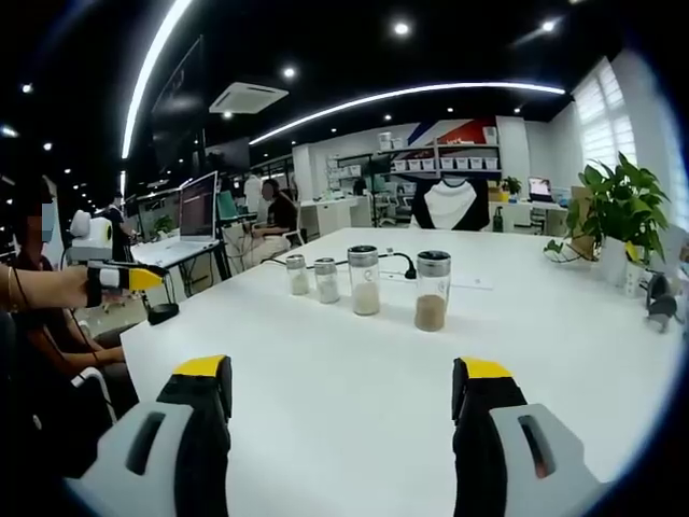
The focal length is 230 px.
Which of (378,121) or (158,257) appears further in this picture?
(378,121)

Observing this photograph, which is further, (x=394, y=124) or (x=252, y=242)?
(x=394, y=124)

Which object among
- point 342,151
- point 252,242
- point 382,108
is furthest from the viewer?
point 342,151

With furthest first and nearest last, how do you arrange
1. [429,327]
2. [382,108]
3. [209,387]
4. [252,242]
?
[382,108], [252,242], [429,327], [209,387]

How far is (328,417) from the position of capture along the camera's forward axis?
0.695 ft

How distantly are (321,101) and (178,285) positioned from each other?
400.2cm

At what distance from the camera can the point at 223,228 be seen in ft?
6.463

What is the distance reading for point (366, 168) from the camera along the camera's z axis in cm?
381.5

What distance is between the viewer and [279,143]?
5.843m

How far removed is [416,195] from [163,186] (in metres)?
5.743

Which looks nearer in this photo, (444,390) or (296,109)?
(444,390)

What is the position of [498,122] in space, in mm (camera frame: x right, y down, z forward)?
(3359, -2882, 3284)

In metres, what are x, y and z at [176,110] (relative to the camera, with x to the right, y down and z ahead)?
(-0.651, -0.585, 0.573)

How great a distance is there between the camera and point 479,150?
3759 mm

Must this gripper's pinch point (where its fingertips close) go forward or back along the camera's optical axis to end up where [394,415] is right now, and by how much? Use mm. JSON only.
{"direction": "forward", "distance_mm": 76}

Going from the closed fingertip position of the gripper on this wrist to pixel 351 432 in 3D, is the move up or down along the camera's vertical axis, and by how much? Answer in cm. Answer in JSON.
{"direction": "down", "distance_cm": 13.0}

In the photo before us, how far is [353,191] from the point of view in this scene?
19.186 feet

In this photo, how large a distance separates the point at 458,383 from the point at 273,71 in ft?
10.910

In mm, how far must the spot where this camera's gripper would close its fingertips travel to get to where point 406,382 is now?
174

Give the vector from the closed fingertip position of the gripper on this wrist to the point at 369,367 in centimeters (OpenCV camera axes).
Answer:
(2.9, 9.6, 15.8)

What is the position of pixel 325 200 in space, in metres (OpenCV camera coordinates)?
(-0.267, -1.021, 3.963)

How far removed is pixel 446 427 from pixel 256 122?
5.291m

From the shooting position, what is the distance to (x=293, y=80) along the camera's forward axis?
2426mm

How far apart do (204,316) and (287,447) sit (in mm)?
402

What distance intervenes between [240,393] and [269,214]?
2.375 metres

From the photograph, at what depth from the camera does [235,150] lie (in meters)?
1.759

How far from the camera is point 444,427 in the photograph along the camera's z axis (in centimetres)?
17.2
